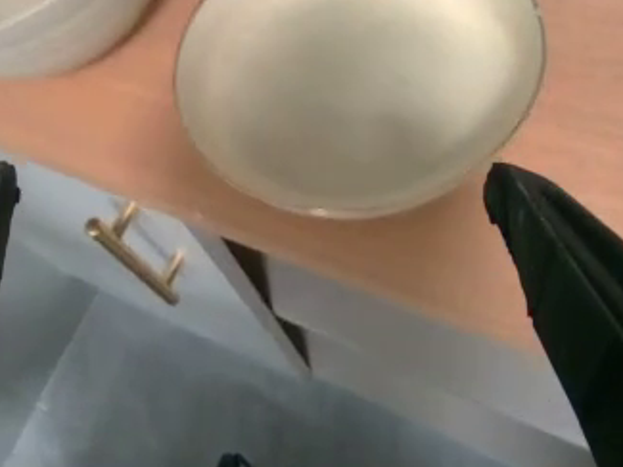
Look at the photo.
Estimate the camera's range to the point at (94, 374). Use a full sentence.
The range from the camera to the point at (94, 374) is 107.4 cm.

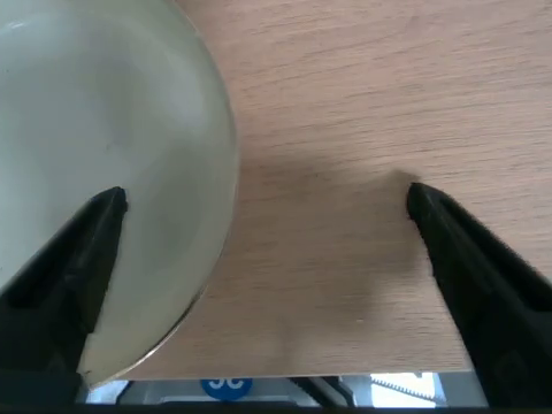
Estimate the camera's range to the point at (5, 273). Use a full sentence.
The range from the camera to the point at (5, 273) is 13.6 cm.

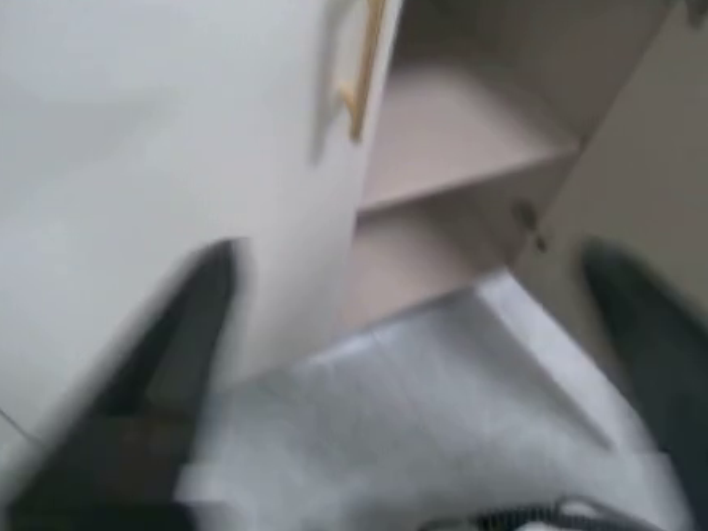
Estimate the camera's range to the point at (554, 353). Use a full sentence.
The range from the camera to the point at (554, 353) is 99.0 cm.

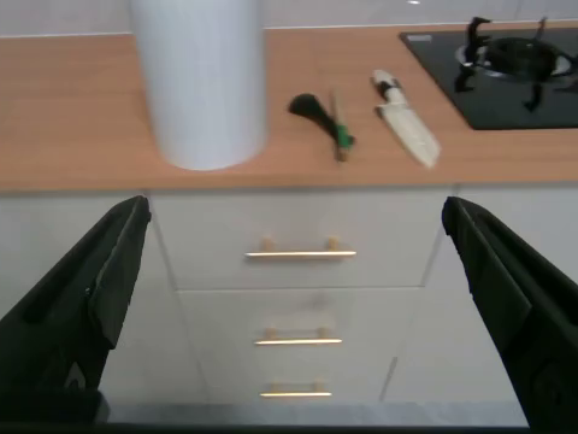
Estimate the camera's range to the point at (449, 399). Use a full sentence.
The range from the camera to the point at (449, 399) is 92.0 cm.

